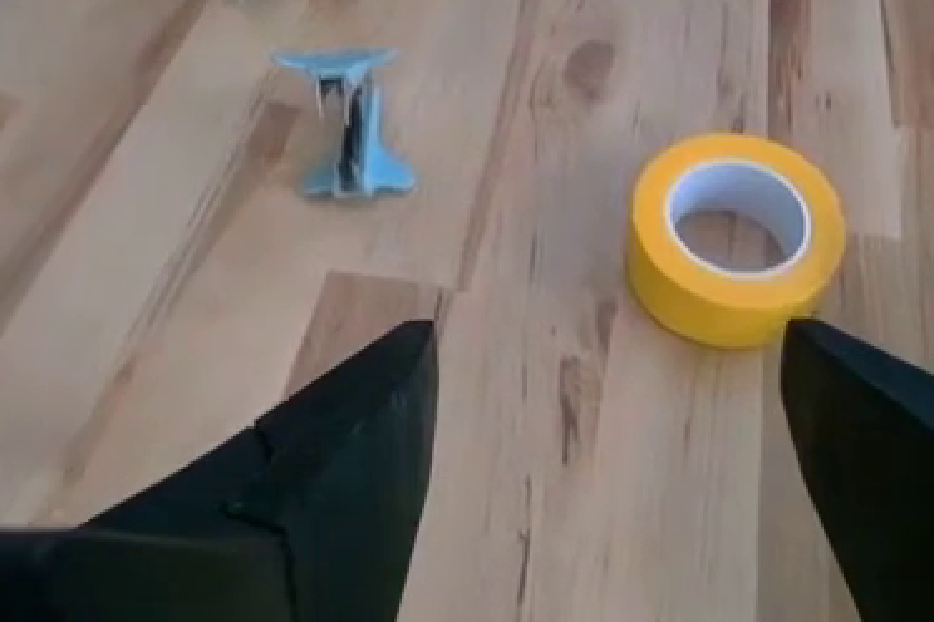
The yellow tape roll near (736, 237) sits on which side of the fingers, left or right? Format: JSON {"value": "right"}
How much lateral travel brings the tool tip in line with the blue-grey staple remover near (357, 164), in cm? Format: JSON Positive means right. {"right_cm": -7.3}
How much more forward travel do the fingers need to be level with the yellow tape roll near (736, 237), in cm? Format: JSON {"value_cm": 14.6}
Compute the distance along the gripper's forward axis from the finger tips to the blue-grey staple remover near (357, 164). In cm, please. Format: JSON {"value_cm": 15.9}
